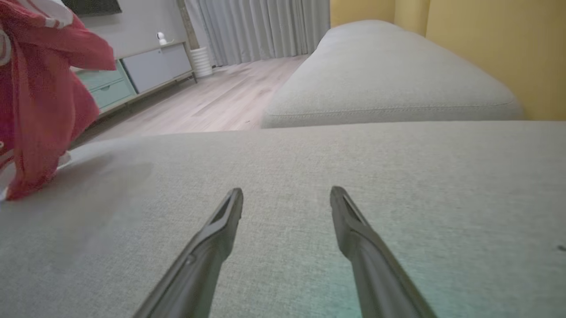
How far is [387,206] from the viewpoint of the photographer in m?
0.17

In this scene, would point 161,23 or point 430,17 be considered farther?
point 161,23

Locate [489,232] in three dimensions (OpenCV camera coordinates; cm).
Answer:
(13.4, 3.6, 13.7)

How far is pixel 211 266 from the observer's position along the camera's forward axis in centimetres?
7.2

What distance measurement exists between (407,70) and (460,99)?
6.05 inches

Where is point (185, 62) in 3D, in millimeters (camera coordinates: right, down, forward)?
(-1189, -1398, 2625)

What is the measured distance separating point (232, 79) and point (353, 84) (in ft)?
8.09

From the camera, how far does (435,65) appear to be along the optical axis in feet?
1.70

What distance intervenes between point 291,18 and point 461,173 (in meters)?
3.63

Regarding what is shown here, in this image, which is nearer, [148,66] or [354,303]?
[354,303]

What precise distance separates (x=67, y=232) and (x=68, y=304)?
0.316 ft

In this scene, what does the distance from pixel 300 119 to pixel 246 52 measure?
359.5cm

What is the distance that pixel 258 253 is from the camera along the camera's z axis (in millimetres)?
153

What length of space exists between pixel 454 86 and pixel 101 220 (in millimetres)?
611

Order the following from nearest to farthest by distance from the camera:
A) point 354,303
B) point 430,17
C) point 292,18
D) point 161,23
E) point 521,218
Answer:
point 354,303 → point 521,218 → point 430,17 → point 161,23 → point 292,18

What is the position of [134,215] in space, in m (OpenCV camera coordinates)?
(-0.146, 0.038, 0.211)

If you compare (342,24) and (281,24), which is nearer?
(342,24)

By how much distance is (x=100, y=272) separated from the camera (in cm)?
16.5

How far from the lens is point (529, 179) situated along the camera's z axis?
168mm

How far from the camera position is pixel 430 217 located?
0.15 metres

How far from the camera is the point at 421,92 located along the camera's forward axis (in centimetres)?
43.4

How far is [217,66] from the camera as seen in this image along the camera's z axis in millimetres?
3755

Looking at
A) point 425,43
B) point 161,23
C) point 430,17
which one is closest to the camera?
point 425,43
